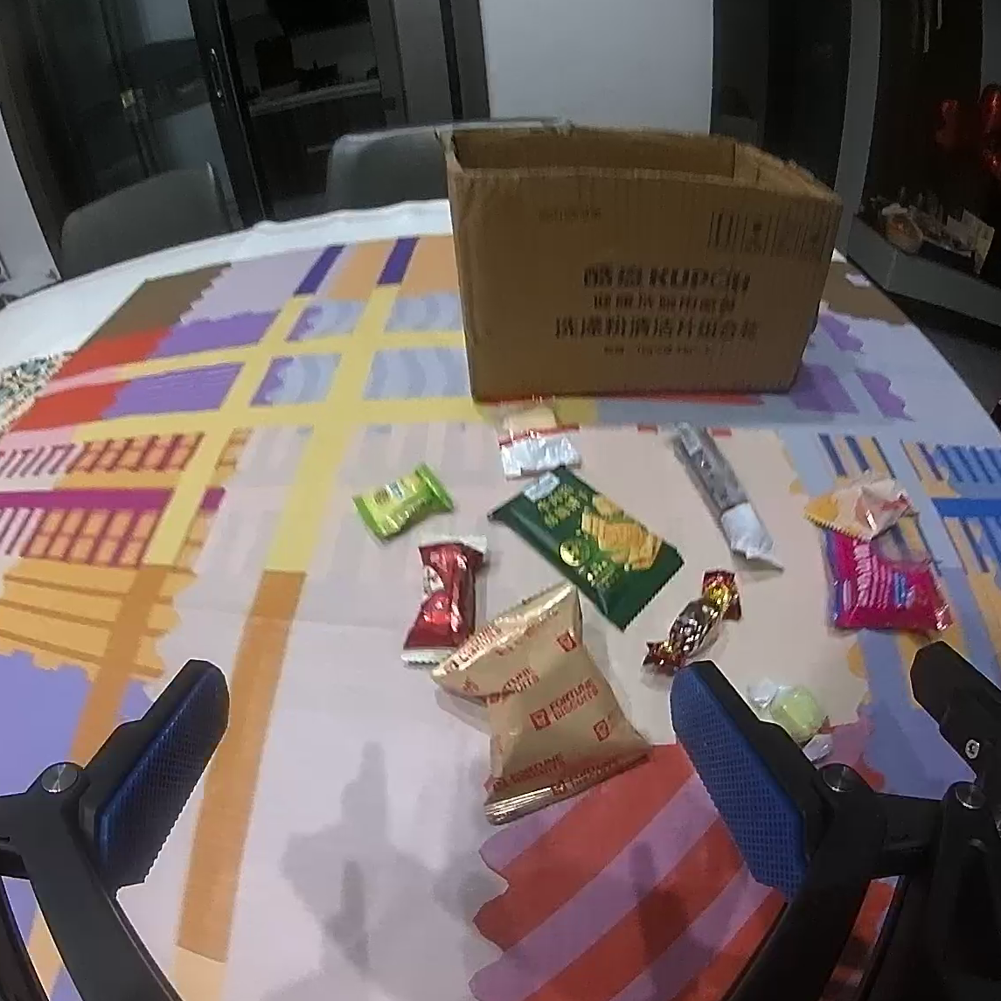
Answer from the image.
Q1. How far away does the cardboard box sit from the point where this was shot?
A1. 26.0 centimeters.

Q2. Estimate the actual length of the dark green chip bag.
A2. 8.4 centimeters.

